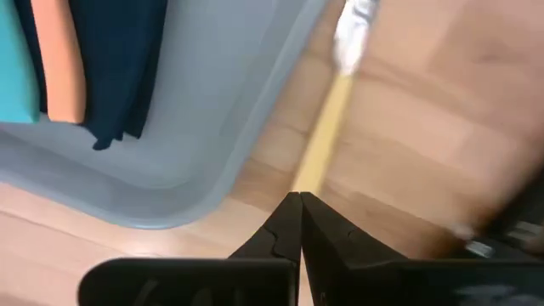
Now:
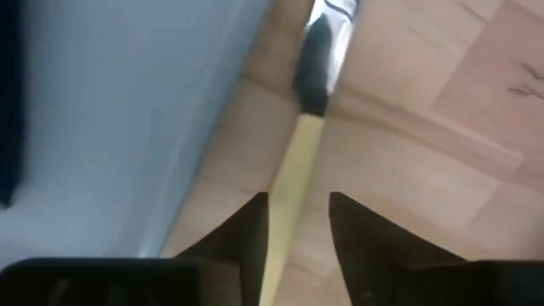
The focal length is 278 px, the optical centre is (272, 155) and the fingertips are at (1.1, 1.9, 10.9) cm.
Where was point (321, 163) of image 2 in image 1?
[350, 110]
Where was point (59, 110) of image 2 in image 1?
[179, 73]
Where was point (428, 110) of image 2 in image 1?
[420, 70]
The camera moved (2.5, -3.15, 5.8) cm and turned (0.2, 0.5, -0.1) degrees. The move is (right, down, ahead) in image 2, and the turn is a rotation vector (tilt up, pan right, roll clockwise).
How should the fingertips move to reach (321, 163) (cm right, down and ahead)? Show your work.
In image 1: (350, 110)
Lens distortion: small
With the camera's turn undone = (350, 110) rotated by (-0.2, -0.5, 0.1) degrees = (347, 111)
Parallax in y = 111 - 163 = -52 px
Pixels from centre = 111 - 155 = -44 px
Depth = (focal length * move down - pixels from centre * move ahead) / parallax = (278 * (-3.15) - (-44) * 5.8) / (-52) = (-875.7 - (-255.2)) / (-52) = -620.5 / (-52) = 11.9 cm
Right of the camera = (x - centre x) * depth / focal length = (321 - 272) * 11.9 / 278 = 2.1 cm
Down from the camera = (y - centre y) * depth / focal length = (163 - 155) * 11.9 / 278 = 0.3 cm
From the fingertips = (right, down, depth) - fingertips = (2.1, 0.3, 11.9) - (1.1, 1.9, 10.9) = (1.0, -1.6, 1.0) cm
If I closed now, would that point be between the fingertips? maybe
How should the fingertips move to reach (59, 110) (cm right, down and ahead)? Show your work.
In image 1: (179, 73)
Lens distortion: small
With the camera's turn undone = (179, 73) rotated by (-0.2, -0.5, 0.1) degrees = (177, 74)
Parallax in x = 177 - 59 = 118 px
Pixels from centre = 177 - 272 = -95 px
Depth = (focal length * move right - pixels from centre * move ahead) / parallax = (278 * 2.5 - (-95) * 5.8) / 118 = (695 - (-551)) / 118 = 1246 / 118 = 10.6 cm
Right of the camera = (x - centre x) * depth / focal length = (59 - 272) * 10.6 / 278 = -8.1 cm
Down from the camera = (y - centre y) * depth / focal length = (110 - 155) * 10.6 / 278 = -1.7 cm
From the fingertips = (right, down, depth) - fingertips = (-8.1, -1.7, 10.6) - (1.1, 1.9, 10.9) = (-9.2, -3.6, -0.3) cm
If I closed now, would that point be between the fingertips? no
